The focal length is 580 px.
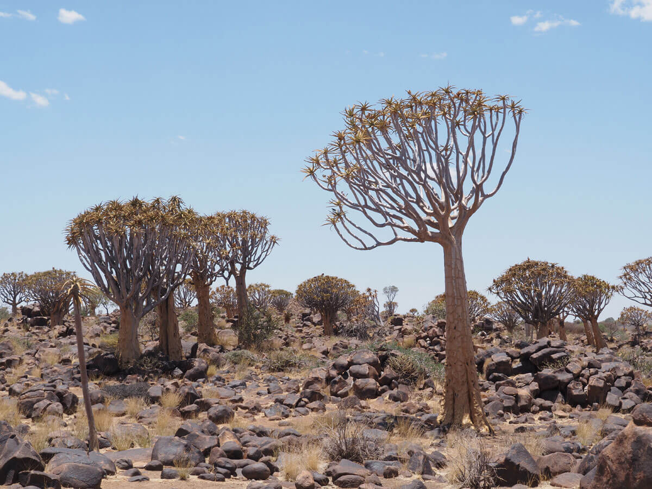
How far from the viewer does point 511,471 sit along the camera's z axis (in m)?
7.45

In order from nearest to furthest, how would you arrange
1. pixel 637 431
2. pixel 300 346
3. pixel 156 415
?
1. pixel 637 431
2. pixel 156 415
3. pixel 300 346

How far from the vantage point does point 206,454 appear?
8.81 m

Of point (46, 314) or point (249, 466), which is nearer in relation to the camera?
point (249, 466)

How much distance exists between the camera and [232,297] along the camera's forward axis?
34656mm

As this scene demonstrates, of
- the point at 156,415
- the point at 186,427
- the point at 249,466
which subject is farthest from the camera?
the point at 156,415

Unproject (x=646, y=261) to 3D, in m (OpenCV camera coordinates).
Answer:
(15.91, 0.85, 28.98)

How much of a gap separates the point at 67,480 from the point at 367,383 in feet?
27.0

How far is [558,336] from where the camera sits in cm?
2909

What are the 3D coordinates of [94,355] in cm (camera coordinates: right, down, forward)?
(-719, 343, 1811)

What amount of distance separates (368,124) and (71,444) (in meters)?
7.95

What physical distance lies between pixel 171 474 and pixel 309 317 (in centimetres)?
2407

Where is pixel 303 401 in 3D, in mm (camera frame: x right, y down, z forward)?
(-505, 3512, 13078)

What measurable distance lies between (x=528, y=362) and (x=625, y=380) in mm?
2659

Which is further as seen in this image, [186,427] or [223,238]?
[223,238]

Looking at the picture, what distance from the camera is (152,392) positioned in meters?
13.4

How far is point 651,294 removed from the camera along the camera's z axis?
28781 mm

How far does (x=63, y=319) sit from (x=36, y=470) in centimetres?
2469

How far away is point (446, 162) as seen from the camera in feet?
38.2

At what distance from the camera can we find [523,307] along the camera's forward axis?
23.2m

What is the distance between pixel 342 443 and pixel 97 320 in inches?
902

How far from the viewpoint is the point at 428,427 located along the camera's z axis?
11.0 metres

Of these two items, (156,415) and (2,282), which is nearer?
(156,415)
